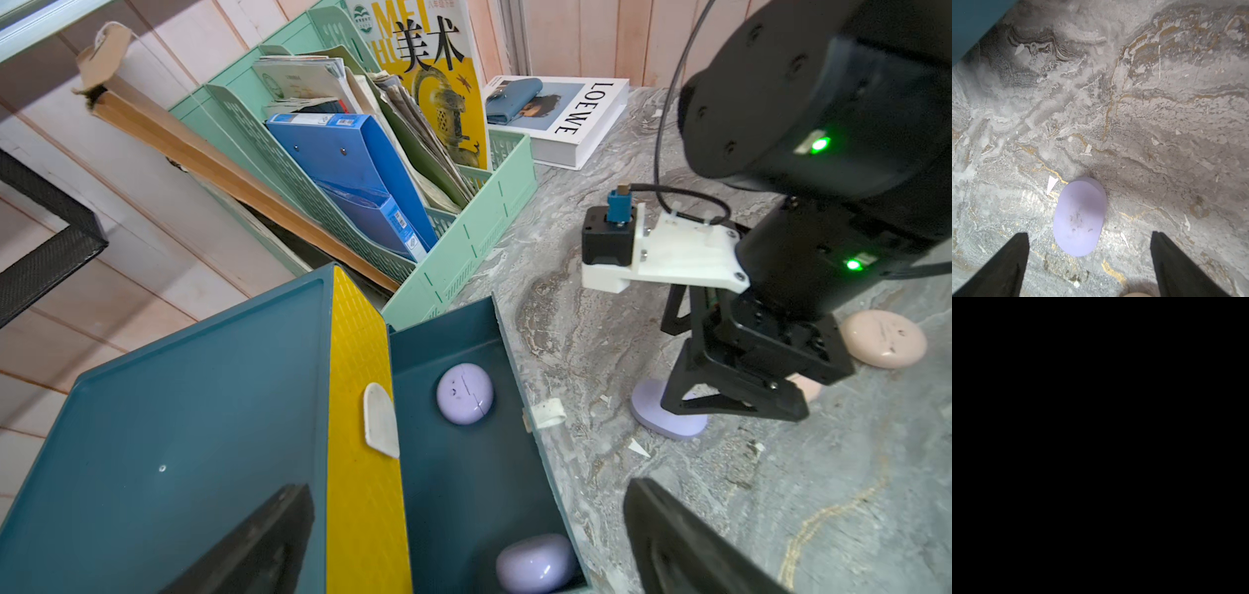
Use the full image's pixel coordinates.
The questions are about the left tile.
Is the open teal drawer at [447, 335] inside 3 inches of the manipulator's finger tips? No
